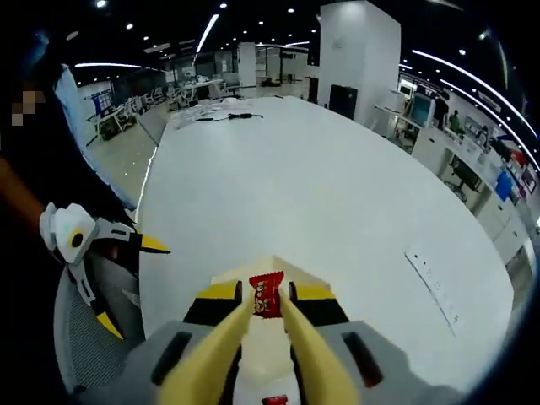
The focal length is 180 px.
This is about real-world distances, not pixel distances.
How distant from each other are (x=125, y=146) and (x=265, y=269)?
14.747 feet

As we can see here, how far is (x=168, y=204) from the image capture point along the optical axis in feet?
1.456

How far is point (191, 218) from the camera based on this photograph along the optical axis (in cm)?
40.9

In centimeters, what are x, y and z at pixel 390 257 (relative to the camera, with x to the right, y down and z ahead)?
(27.9, 12.2, 32.0)

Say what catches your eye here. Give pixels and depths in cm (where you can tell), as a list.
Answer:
- cream hexagonal tray (305, 281)
- red-wrapped snack (267, 294): 11.0 cm

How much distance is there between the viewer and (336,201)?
45.2cm

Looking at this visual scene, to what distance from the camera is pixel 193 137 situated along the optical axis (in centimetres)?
77.4

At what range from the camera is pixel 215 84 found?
13.629 feet

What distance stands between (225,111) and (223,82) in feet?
15.604

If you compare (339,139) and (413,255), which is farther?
(339,139)

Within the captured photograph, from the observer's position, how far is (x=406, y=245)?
33.6 centimetres

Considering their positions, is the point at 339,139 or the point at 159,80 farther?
the point at 159,80

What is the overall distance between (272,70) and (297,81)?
968 millimetres

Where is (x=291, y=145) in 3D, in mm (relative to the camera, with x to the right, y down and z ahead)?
(98, -236, 683)

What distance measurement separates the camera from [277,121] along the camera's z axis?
0.899 meters

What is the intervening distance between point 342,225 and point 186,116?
3.962 ft

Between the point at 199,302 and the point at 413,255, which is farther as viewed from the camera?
the point at 413,255

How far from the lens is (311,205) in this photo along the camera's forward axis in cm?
44.1
